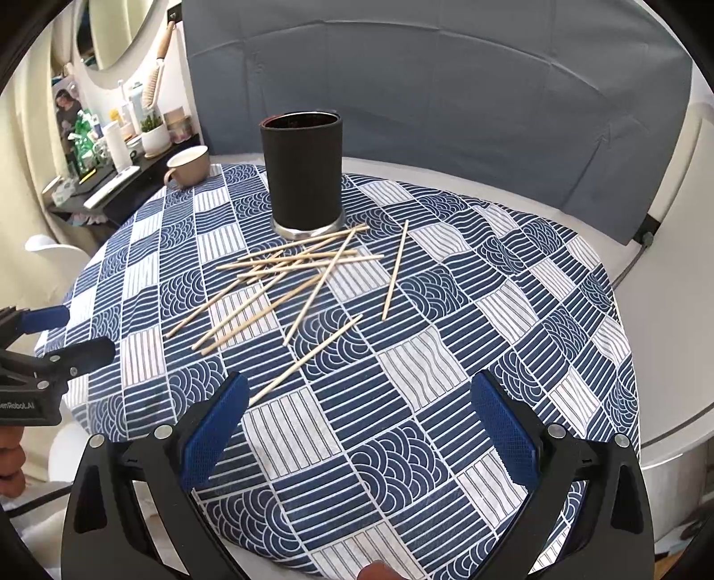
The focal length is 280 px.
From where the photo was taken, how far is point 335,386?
25.5 cm

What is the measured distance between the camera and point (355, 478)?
0.199 m

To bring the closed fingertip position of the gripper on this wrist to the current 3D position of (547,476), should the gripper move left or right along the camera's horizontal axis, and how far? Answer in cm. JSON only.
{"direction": "right", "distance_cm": 4.8}

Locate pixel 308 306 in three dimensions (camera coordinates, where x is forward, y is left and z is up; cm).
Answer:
(30.8, 5.4, -1.1)

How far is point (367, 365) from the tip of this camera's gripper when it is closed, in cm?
14.4

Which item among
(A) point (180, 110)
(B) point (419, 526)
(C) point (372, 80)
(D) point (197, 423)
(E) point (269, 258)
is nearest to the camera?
(D) point (197, 423)

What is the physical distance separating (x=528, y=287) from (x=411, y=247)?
7.29 inches

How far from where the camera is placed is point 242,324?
29.0cm

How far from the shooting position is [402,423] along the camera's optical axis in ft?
0.765

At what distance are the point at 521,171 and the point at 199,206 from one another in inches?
25.49

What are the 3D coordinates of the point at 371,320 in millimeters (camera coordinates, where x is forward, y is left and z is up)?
(305, -18, -26)

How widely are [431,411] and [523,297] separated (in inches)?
8.25

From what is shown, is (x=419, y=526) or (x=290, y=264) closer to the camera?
(x=419, y=526)

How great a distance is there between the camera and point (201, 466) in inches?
2.49

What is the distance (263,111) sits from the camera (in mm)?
495

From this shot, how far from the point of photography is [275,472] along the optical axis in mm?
200

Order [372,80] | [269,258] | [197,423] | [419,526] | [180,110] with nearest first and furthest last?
[197,423] < [419,526] < [269,258] < [372,80] < [180,110]

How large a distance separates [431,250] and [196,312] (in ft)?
1.076

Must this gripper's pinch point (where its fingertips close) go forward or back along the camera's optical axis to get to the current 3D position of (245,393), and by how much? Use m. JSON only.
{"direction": "back", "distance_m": 0.025}

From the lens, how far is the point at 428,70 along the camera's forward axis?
1.168ft

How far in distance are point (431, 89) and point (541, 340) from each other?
459 mm

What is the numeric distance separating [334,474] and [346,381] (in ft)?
0.302

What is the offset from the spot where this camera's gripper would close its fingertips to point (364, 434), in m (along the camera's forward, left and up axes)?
(0.097, -0.006, -0.088)

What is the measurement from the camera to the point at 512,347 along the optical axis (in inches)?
11.17

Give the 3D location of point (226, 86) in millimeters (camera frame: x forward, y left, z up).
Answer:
(449, 306, 496)

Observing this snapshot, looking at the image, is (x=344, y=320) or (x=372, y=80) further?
(x=372, y=80)

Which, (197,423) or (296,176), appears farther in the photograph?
(296,176)
